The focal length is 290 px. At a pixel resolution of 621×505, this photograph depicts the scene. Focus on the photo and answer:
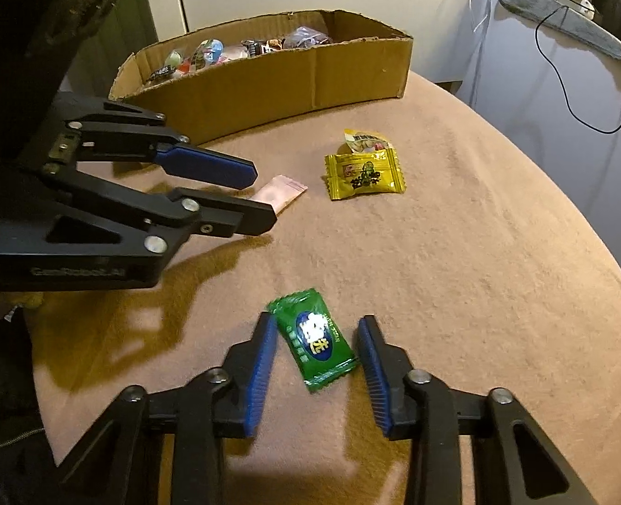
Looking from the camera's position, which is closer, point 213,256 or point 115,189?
point 115,189

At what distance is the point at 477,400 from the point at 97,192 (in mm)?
142

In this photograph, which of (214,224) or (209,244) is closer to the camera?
(214,224)

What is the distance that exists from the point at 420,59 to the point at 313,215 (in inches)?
21.46

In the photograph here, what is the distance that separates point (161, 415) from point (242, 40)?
14.46 inches

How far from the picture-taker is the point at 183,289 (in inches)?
5.36

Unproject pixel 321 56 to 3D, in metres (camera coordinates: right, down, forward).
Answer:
(0.008, -0.144, 0.173)

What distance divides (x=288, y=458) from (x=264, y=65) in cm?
22.5

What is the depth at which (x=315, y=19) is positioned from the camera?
0.28 metres

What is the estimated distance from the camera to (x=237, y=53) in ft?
0.67

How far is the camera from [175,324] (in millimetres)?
126

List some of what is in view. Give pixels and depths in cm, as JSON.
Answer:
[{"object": "box", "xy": [312, 82], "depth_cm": 19.3}, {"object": "sachet", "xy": [282, 191], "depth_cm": 16.7}, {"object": "green candy", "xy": [314, 336], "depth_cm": 11.8}]

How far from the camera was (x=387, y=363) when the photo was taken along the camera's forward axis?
8.5 centimetres

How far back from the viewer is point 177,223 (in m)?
0.10

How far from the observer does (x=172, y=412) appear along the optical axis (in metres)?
0.06

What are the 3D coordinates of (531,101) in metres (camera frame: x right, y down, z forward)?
(0.489, -0.333, 0.421)

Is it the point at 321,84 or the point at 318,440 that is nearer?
the point at 318,440

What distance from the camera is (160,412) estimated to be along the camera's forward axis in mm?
62
